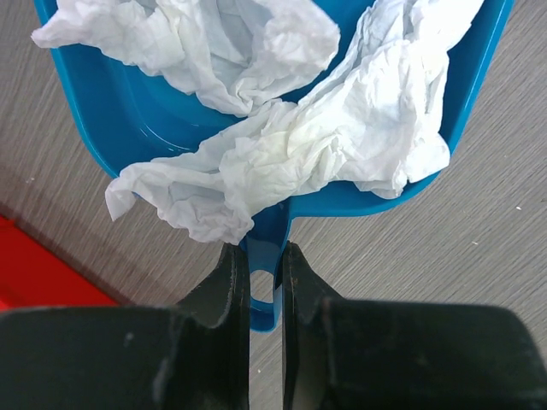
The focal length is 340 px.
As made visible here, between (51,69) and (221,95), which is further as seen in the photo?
(51,69)

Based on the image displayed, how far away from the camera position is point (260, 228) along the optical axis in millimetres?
121

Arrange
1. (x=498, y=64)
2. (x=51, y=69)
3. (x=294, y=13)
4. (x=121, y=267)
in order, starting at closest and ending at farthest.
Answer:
(x=294, y=13) → (x=498, y=64) → (x=51, y=69) → (x=121, y=267)

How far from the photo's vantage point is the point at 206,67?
9.7 cm

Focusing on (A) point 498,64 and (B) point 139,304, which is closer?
(A) point 498,64

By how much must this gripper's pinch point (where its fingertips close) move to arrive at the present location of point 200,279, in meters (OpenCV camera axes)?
(-0.058, 0.042, 0.129)

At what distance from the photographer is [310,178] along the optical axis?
9.8 centimetres

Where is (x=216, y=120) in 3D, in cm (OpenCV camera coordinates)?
(-2.0, -3.0, 11.6)

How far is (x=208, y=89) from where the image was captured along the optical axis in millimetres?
100

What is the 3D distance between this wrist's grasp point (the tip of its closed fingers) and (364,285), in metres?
0.133

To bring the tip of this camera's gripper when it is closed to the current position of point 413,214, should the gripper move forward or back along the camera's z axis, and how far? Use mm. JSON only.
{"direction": "forward", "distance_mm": 83}

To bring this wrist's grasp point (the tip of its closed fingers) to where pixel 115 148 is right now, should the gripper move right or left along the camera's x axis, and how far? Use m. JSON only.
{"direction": "left", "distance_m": 0.049}

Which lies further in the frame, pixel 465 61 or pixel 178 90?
pixel 178 90

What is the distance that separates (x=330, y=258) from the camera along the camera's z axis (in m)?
0.252

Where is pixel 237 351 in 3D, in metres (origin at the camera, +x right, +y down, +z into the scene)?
(-0.008, 0.030, 0.070)

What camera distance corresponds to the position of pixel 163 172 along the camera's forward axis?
10.0cm

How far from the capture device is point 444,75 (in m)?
0.084

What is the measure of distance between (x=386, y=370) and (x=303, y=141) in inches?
2.69

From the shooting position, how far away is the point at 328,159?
0.092m

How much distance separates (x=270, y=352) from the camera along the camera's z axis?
28.6 centimetres

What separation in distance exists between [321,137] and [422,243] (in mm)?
178

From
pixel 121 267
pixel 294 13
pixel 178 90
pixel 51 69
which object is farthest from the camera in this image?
pixel 121 267

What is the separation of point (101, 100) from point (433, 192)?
20.3cm

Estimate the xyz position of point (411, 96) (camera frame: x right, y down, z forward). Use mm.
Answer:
(34, -27, 82)

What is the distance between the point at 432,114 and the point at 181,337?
0.262 ft

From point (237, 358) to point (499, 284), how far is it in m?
0.235

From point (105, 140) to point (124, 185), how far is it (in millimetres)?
18
